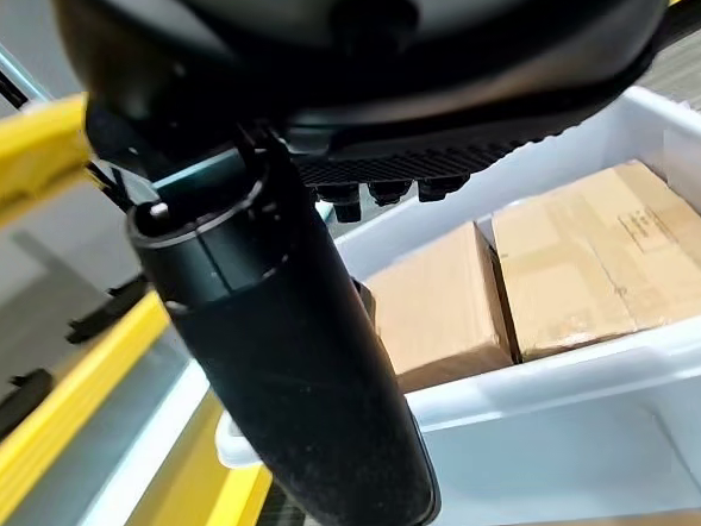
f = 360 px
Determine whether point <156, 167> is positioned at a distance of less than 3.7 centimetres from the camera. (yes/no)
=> no
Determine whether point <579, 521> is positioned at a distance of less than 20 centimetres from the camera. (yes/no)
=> no
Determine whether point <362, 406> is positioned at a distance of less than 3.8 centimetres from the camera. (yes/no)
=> no
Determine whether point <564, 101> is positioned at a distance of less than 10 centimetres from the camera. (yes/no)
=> yes
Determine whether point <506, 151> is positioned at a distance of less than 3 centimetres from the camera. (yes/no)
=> no
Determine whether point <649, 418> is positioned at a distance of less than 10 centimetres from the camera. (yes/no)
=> no
